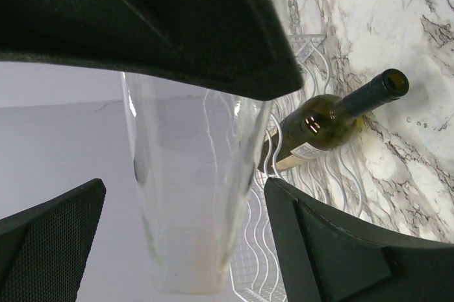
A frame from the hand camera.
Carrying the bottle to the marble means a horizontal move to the right in the frame.
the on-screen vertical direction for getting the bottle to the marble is up
